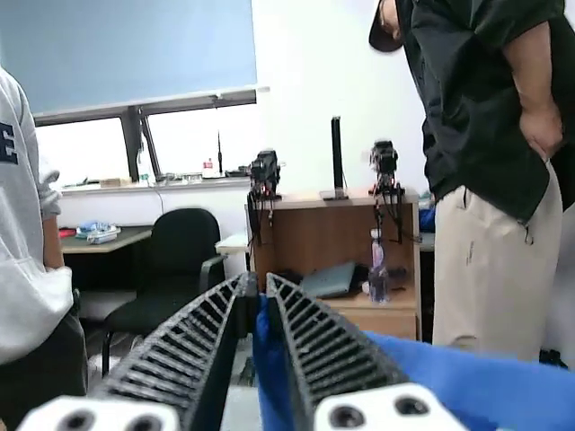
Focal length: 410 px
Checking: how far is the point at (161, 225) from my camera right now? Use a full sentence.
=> The distance between the lens and the point at (161, 225) is 2.32m.
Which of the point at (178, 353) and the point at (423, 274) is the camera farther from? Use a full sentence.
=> Between the point at (178, 353) and the point at (423, 274), the greater distance from the camera belongs to the point at (423, 274).
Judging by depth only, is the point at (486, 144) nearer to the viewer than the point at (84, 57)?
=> yes
